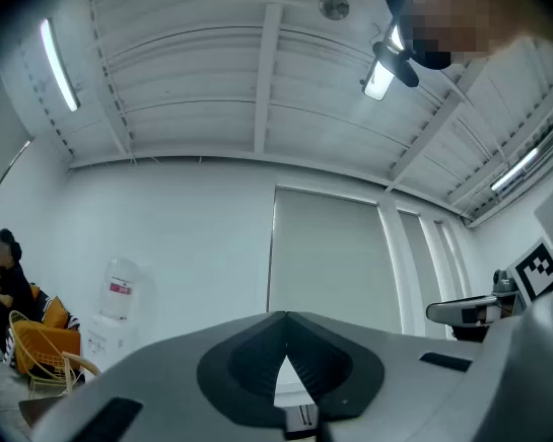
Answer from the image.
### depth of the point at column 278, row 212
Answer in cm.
174.6 centimetres.

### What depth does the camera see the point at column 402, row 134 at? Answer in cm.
143.9 centimetres.

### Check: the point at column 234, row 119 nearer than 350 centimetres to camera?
Yes.

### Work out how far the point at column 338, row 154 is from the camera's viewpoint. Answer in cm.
182.9 centimetres.

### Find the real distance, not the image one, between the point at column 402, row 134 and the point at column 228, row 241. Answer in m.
2.362 metres.

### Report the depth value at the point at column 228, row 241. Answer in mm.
1328 millimetres.

